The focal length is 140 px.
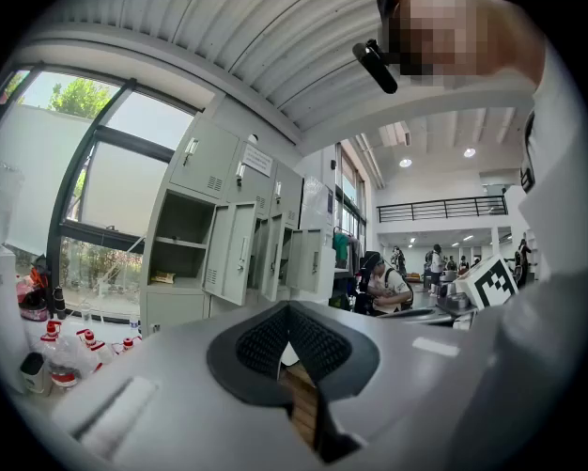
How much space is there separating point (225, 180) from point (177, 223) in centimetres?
43.6

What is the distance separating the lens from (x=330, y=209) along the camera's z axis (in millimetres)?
2502

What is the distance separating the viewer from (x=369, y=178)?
5.647 meters

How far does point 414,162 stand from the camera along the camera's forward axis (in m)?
4.671

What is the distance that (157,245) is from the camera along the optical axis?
67.4cm

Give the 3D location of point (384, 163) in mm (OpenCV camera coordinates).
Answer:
(3873, -3055, 5089)

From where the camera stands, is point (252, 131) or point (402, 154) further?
point (402, 154)

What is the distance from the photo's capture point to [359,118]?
4.034 feet

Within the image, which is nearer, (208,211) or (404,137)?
(208,211)

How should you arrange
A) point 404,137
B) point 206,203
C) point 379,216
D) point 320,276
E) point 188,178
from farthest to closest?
point 379,216 → point 404,137 → point 320,276 → point 206,203 → point 188,178

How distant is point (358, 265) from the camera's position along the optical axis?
109.77 inches

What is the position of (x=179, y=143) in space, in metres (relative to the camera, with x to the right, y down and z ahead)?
(-0.541, -0.440, 0.488)

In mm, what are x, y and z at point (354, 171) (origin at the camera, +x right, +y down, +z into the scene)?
(2442, -2553, 5181)

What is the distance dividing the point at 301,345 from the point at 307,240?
0.895 m

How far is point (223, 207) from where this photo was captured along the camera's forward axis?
2.133 feet

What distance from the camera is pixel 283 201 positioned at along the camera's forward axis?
99.8cm

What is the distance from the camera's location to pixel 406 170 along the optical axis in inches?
203.93

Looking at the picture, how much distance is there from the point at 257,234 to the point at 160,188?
0.574 m

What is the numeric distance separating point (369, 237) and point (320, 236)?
208.42 inches

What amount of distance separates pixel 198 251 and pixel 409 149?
6776 mm

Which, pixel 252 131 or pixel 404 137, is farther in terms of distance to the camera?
pixel 404 137

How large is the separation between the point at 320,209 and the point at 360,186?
17.140 feet

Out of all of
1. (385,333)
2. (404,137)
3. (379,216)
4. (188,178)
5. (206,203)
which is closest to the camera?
(385,333)
